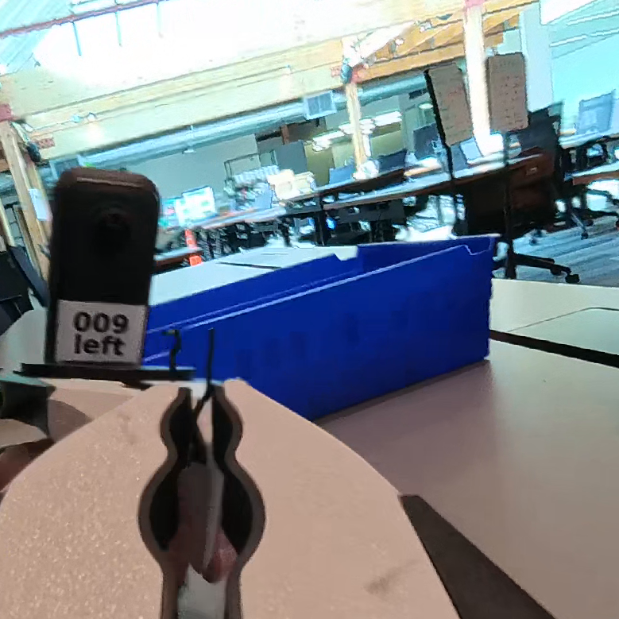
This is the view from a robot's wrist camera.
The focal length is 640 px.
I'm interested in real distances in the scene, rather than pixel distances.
pixel (38, 522) distance from pixel (80, 572): 0.5 inches
farther from camera (pixel (379, 312) vs pixel (319, 226)): pixel (319, 226)
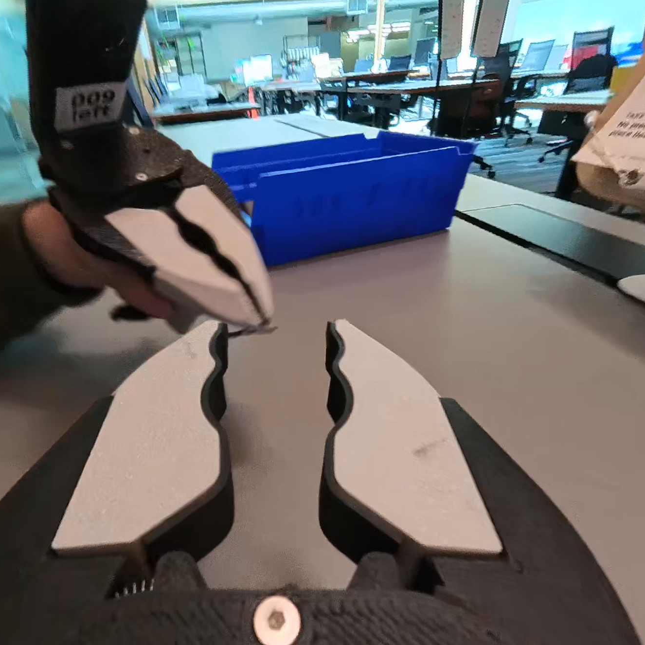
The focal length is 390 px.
pixel (480, 52) distance from pixel (440, 147): 110.4 inches
farther from camera (pixel (424, 126) vs pixel (159, 272)): pixel (424, 126)
